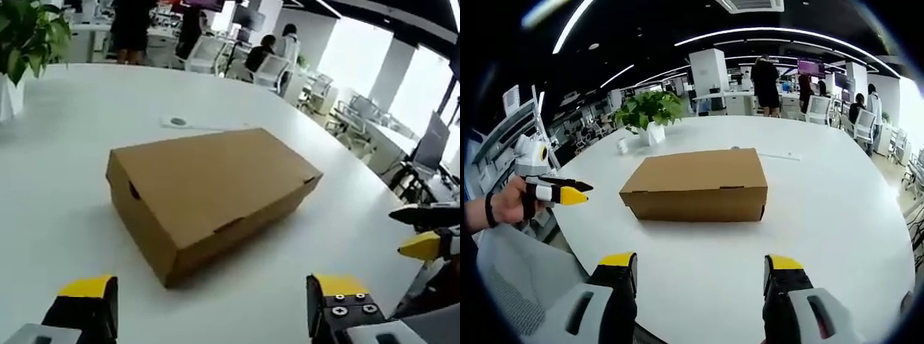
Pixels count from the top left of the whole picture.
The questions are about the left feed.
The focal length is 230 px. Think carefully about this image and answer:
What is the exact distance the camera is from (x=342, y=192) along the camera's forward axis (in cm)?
54.3

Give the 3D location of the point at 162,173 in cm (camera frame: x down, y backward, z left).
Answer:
(0.1, -24.5, 7.3)

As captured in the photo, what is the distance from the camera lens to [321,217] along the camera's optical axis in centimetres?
42.9

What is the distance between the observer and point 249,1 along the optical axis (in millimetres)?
5317

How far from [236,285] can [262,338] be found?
0.246ft

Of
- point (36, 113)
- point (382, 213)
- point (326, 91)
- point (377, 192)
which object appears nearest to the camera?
point (36, 113)

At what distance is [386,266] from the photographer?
36.4 cm

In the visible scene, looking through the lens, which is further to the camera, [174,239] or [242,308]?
[242,308]

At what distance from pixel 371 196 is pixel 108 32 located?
3369mm

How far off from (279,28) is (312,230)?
7383 mm

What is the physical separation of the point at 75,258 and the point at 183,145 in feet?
0.654

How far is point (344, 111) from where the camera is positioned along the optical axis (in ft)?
13.410

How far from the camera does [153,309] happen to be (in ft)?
0.660

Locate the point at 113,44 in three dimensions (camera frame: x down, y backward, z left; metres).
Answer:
(-1.558, -2.214, 1.368)

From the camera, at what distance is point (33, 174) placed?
27.2 centimetres

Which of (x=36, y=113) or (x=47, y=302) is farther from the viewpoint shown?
(x=36, y=113)

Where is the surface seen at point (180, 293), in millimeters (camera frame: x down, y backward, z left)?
(136, -229, 53)

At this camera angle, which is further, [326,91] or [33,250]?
[326,91]

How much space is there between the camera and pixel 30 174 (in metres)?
0.269

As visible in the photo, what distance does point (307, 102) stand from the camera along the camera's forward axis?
480.1 cm

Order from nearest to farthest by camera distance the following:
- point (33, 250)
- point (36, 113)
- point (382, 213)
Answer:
point (33, 250), point (36, 113), point (382, 213)

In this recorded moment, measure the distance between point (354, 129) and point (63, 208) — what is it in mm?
4337

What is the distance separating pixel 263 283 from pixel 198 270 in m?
0.086
